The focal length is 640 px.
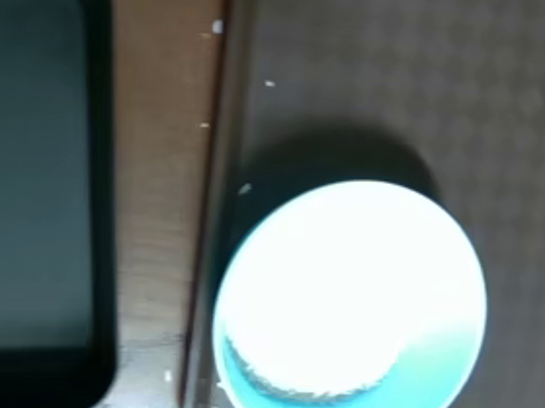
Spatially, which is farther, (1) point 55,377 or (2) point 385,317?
(2) point 385,317

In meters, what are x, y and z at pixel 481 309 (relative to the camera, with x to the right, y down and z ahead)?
(0.090, 0.046, 0.282)

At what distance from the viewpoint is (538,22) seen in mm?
326

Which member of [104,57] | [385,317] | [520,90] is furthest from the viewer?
[520,90]

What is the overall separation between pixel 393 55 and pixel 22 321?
0.21 m

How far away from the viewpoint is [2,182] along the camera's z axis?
0.26 meters

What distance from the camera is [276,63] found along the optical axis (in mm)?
292

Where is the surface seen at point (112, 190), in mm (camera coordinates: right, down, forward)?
(-66, -6, 257)

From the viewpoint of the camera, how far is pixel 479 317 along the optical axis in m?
0.28

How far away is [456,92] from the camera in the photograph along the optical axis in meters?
0.32

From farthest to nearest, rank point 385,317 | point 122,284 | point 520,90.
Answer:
point 520,90, point 385,317, point 122,284

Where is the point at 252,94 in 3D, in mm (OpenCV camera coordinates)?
(-10, -49, 290)

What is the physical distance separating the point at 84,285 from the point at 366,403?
143 millimetres

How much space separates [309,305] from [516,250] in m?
0.12

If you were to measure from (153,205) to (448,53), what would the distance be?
157 mm

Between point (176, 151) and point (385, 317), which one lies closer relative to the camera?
point (176, 151)

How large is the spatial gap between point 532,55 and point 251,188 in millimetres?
155

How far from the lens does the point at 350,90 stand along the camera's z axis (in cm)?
30.3

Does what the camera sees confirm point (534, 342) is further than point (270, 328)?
Yes

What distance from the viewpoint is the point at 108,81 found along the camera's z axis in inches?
10.18

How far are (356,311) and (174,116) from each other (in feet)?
0.41

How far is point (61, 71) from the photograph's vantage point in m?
0.27

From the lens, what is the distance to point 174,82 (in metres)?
0.28
